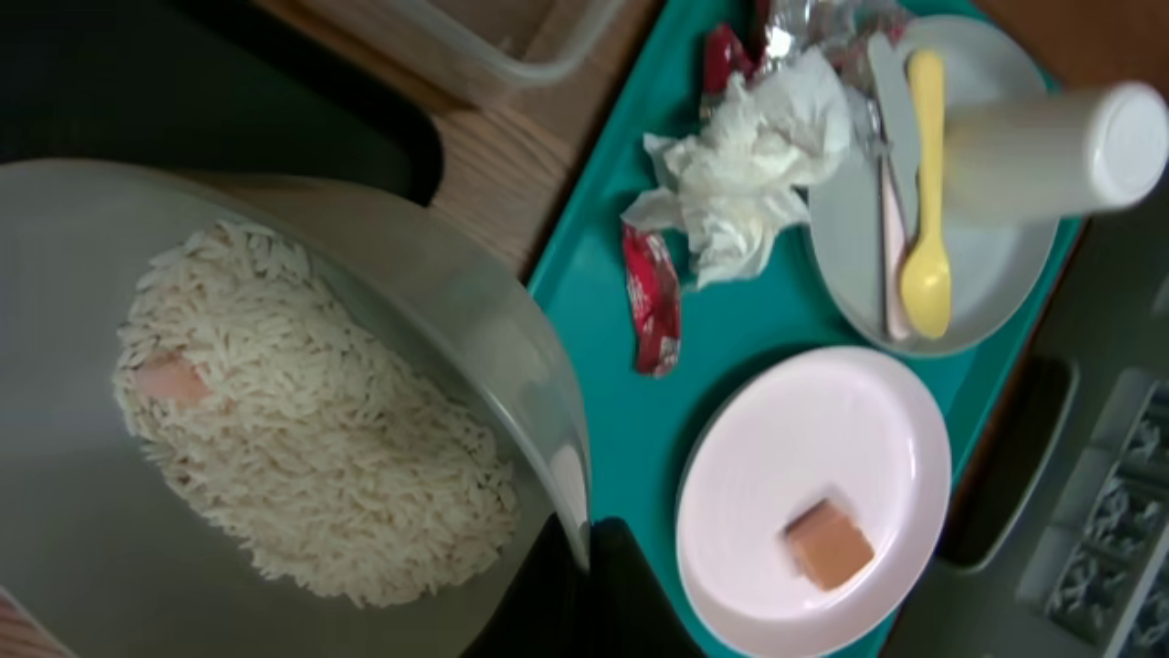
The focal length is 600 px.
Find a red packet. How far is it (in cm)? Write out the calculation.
Position in the image: (651, 276)
Edge pixels: (630, 301), (677, 297)
Size in the image = √((677 − 630)² + (301 − 297)²) = 47 px
Actual size ≈ 2.4 cm
Distance = focal length × actual size ÷ size in the image = 600 × 2.4 ÷ 47 = 30.6 cm
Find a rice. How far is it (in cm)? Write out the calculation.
Position in the image: (326, 457)
Edge pixels: (143, 278), (458, 583)
Size in the image = √((458 − 143)² + (583 − 278)²) = 438 px
Actual size ≈ 9.2 cm
Distance = focal length × actual size ÷ size in the image = 600 × 9.2 ÷ 438 = 12.6 cm
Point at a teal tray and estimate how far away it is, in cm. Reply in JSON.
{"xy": [764, 318], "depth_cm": 33.0}
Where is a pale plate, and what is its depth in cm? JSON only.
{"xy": [830, 430], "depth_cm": 35.0}
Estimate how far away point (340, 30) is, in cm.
25.2
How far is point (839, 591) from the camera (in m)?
0.368
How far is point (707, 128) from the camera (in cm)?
27.1
